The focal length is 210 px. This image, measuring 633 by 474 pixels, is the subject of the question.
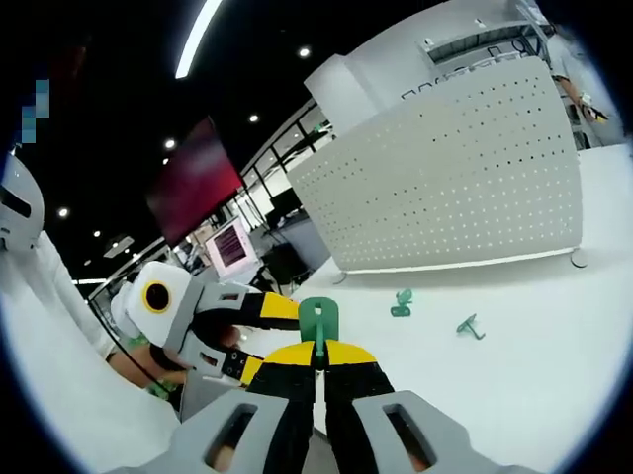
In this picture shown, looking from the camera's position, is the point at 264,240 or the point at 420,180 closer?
the point at 420,180

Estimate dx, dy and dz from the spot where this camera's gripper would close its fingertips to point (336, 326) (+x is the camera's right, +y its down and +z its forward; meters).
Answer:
(-0.001, -0.002, 0.001)

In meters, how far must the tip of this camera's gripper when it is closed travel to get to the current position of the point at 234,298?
0.095

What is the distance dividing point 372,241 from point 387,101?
2609 mm

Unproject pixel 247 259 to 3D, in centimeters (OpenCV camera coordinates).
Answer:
(-32.3, 6.7, 89.2)

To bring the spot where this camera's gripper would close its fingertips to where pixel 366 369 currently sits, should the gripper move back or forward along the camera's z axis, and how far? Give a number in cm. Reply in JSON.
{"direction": "back", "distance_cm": 5.4}

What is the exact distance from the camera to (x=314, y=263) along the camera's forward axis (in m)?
2.732

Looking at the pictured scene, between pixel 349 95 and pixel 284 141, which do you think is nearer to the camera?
pixel 349 95

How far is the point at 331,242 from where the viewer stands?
0.646m

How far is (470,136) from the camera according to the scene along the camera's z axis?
0.255m

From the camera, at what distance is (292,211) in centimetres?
310.1

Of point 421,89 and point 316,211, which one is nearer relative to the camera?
point 316,211

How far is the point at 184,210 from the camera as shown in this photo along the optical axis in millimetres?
780

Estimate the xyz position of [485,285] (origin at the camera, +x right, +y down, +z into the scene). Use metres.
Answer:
(0.323, 0.082, 0.310)

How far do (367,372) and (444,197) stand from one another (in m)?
0.389

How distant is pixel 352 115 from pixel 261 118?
2136mm

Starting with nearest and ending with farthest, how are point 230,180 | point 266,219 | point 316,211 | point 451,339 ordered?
point 451,339, point 316,211, point 230,180, point 266,219

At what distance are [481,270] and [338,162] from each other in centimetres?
40.8

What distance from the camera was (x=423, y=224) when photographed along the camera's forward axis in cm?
41.8

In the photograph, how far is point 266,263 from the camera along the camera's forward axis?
9.647ft

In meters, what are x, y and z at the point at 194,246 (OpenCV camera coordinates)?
(-2.992, 0.052, 4.334)

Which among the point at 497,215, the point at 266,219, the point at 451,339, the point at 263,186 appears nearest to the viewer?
the point at 451,339

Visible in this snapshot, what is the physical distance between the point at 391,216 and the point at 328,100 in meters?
2.737

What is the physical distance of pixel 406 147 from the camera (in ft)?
1.139

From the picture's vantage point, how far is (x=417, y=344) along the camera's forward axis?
0.302 metres

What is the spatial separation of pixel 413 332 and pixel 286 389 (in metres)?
0.346

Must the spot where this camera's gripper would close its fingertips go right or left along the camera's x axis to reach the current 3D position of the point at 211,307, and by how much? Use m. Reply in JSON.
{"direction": "left", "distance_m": 0.109}
